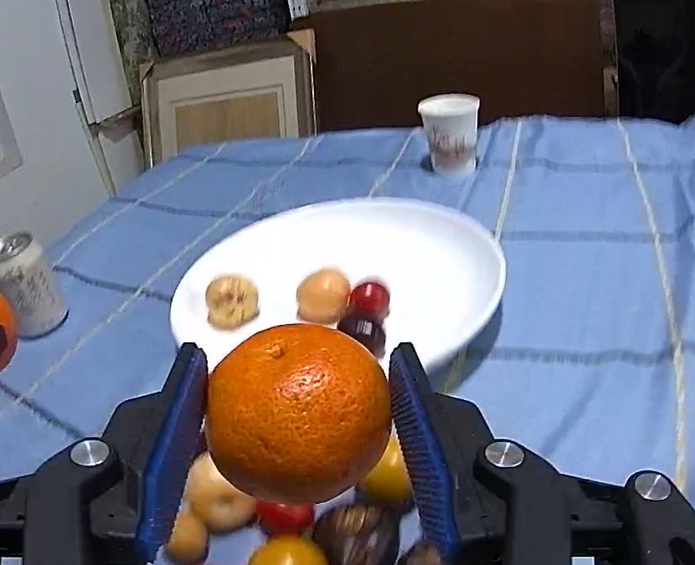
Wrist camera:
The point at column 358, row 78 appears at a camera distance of 1.401m.
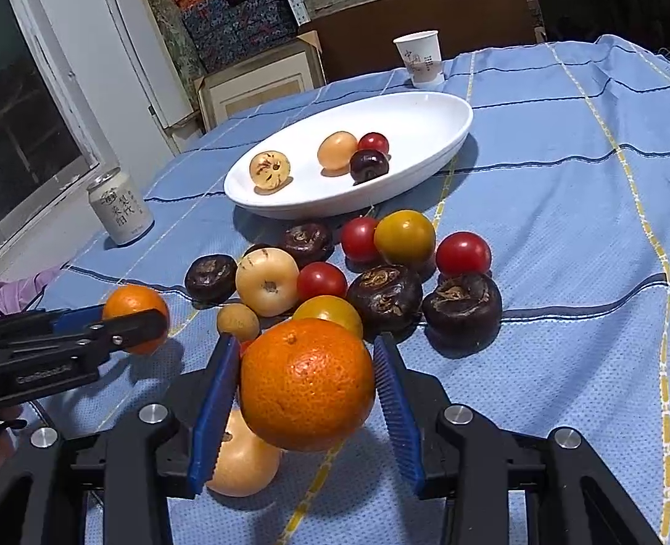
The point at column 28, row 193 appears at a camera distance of 1.067m.
